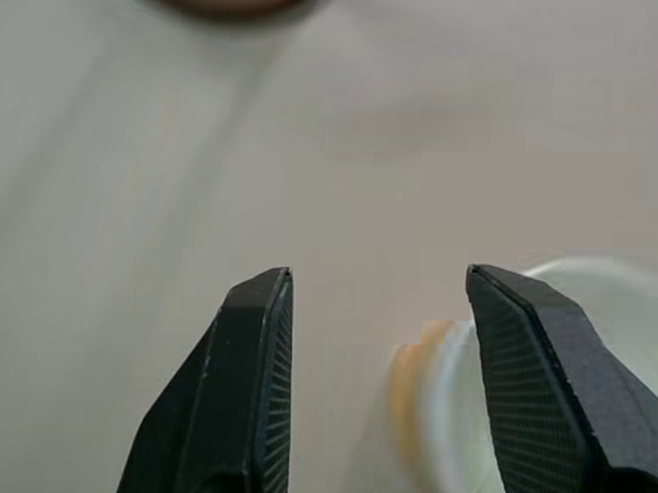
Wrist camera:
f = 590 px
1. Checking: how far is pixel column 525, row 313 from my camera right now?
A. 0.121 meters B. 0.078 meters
B. 0.078 meters
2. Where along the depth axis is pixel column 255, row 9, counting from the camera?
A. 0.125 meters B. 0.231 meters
B. 0.231 meters
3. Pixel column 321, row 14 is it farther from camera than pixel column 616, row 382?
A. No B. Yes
B. Yes
